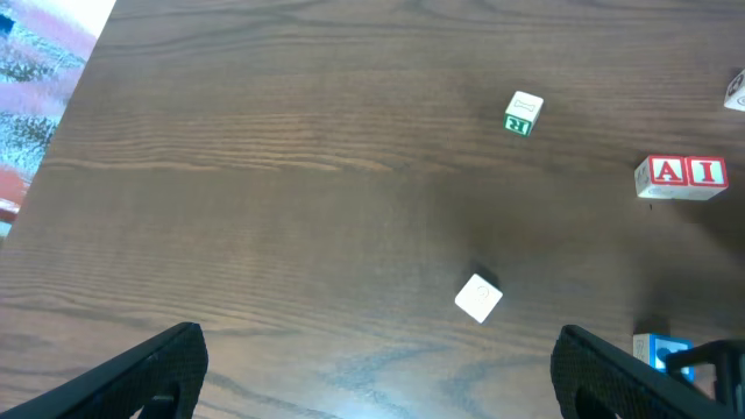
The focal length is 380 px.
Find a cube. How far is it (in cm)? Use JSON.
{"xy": [524, 109], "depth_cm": 38.6}
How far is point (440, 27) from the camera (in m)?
0.485
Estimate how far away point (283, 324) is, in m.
0.386
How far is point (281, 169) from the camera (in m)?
0.453
